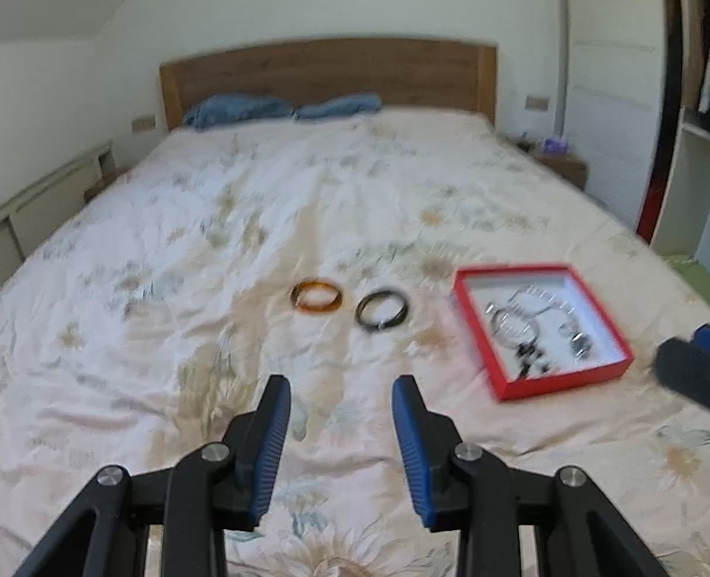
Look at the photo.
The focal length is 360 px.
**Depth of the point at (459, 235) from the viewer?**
Roughly 65.5 cm from the viewpoint.

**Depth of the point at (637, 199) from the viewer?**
Roughly 129.1 cm from the viewpoint.

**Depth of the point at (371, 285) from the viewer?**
Roughly 53.8 cm from the viewpoint.

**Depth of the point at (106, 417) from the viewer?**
Roughly 31.7 cm from the viewpoint.

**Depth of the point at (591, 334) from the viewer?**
Roughly 43.1 cm from the viewpoint.

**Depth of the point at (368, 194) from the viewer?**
Roughly 83.4 cm from the viewpoint.

